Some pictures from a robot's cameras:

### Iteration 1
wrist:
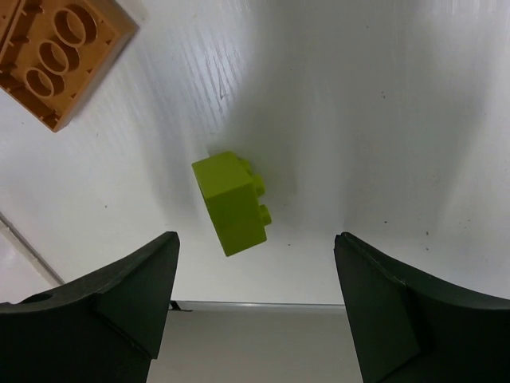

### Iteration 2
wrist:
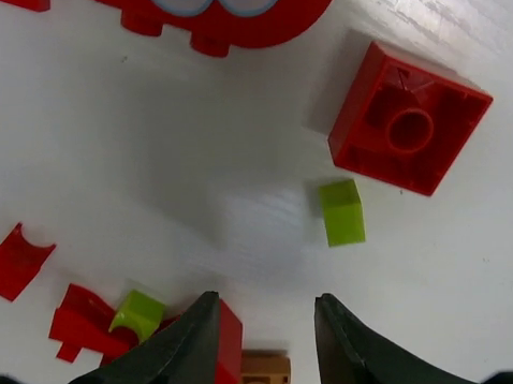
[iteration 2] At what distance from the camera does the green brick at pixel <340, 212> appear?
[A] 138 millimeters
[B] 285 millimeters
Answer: [A] 138 millimeters
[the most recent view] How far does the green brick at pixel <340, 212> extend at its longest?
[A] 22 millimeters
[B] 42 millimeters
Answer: [A] 22 millimeters
